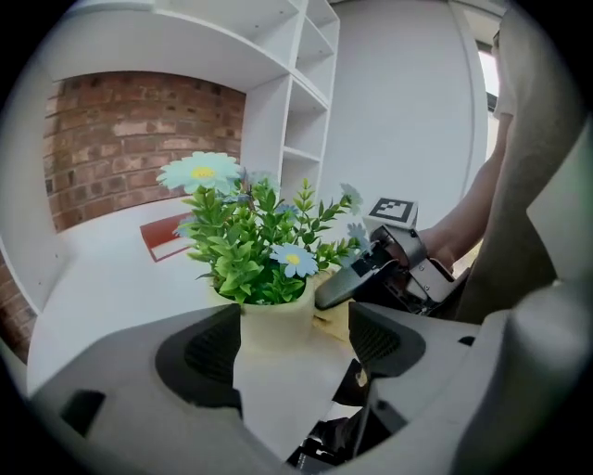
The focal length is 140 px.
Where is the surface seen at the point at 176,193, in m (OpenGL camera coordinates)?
(-0.465, 0.165, -0.429)

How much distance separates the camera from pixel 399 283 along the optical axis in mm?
156

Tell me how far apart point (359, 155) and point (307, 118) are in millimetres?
409

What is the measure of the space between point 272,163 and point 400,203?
39.6 centimetres

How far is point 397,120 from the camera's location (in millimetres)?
569

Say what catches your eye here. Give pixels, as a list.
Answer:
- cloth (333,321)
- cream flower pot (271,327)
- brick wall (140,138)

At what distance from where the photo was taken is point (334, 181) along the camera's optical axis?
92.2 cm

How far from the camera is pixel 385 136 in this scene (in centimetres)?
64.4

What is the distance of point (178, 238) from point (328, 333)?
34.3 cm

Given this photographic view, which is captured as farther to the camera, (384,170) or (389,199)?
(384,170)

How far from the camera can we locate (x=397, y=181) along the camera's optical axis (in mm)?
699

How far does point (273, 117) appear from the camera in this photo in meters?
0.37

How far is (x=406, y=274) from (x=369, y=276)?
2.27 inches

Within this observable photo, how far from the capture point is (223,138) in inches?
19.45

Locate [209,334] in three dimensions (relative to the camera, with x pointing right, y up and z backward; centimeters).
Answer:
(-3.8, -4.3, -4.8)

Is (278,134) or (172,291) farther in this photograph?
(278,134)

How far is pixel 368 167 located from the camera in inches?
30.27

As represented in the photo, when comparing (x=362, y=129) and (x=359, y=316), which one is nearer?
(x=359, y=316)
